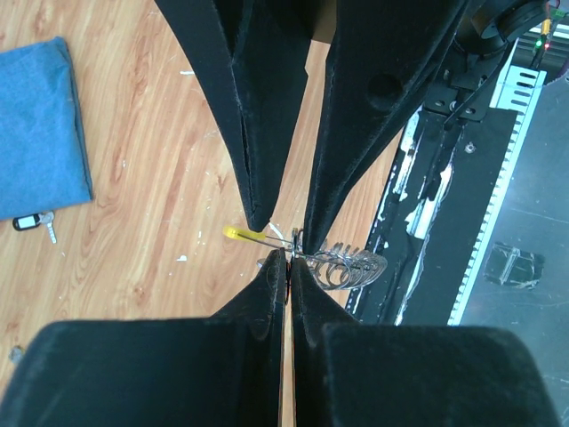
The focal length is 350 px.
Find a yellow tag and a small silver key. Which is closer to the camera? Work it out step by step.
Yellow tag: at (236, 233), depth ≈ 46.0 cm
Small silver key: at (46, 218), depth ≈ 51.4 cm
Compare the depths: 46.0 < 51.4
Answer: yellow tag
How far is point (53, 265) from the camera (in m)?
0.514
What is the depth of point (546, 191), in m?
0.392
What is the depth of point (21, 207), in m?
0.504
